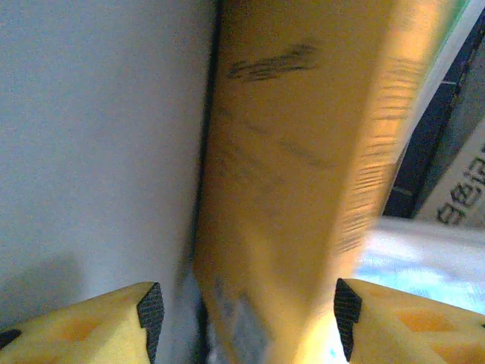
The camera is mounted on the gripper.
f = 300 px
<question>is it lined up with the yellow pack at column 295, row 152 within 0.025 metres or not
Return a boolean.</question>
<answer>false</answer>
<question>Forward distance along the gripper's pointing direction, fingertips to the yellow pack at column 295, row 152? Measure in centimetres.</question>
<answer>About 3 centimetres, forward only.</answer>
